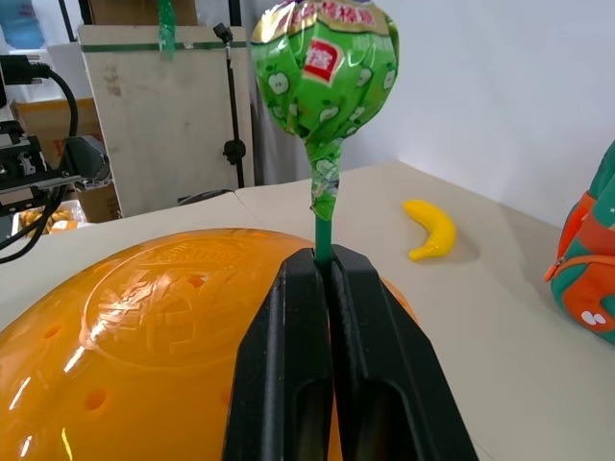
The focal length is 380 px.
Looking at pixel (578,326) and pixel (329,34), what sits nearer the lens is pixel (329,34).
The z-distance from the camera to the green lollipop at (325,81) is 8.7 centimetres.
The distance from pixel (578,326) to the green lollipop at (325,81) is 43.7 centimetres.
The distance from the camera to pixel (156,275) is 13.1 centimetres.
The distance between the lens and pixel (235,101) is 103.6 centimetres.
Looking at pixel (469,252) and pixel (158,359), what sits nearer the lens is pixel (158,359).
By my estimate, pixel (35,376) is 10.3 centimetres from the camera.
